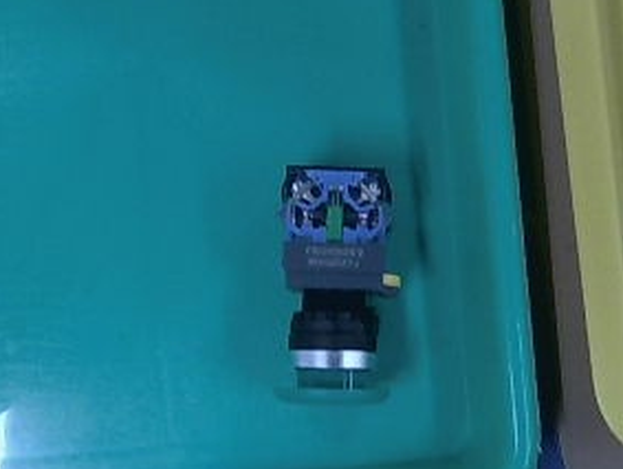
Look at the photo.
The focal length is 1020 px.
(1) How far into the scene is the spot at pixel (227, 47), counting from the camera?
Solution: Measured from the camera, the spot at pixel (227, 47) is 374 millimetres away.
(2) Which of the spot at pixel (529, 386) or the spot at pixel (47, 337) is the shorter distance from the camera?
Solution: Looking at the spot at pixel (529, 386) and the spot at pixel (47, 337), what sits nearer the lens is the spot at pixel (529, 386).
(3) How far is the spot at pixel (181, 238) from me, looking through this camera?
Solution: The estimated depth of the spot at pixel (181, 238) from the camera is 374 millimetres.
(4) depth of the spot at pixel (458, 190)
Solution: The range from the camera to the spot at pixel (458, 190) is 353 millimetres.
(5) Give me the range from the camera to the spot at pixel (432, 296).
Solution: Seen from the camera, the spot at pixel (432, 296) lies at a depth of 364 millimetres.
(6) Report the depth value at the spot at pixel (599, 335).
Solution: The camera sees the spot at pixel (599, 335) at a depth of 326 millimetres.
(7) Find the real distance, not the image one, between the spot at pixel (181, 238) and the spot at pixel (599, 335).
Solution: Going straight from the spot at pixel (181, 238) to the spot at pixel (599, 335) covers 151 millimetres.
